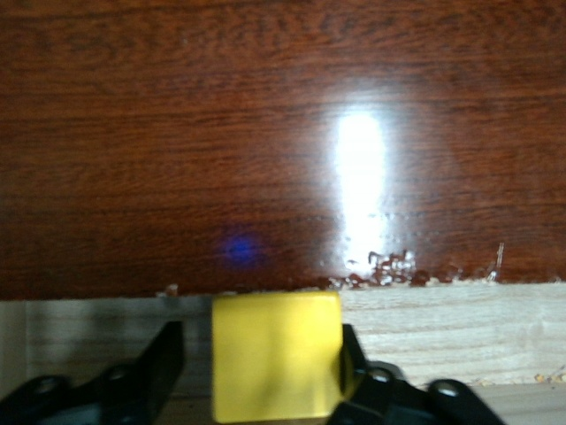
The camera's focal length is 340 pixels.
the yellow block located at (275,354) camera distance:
0.13 meters
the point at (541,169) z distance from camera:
0.10 meters
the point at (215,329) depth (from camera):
0.13 meters
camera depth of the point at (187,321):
0.17 meters
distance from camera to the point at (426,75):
0.10 meters
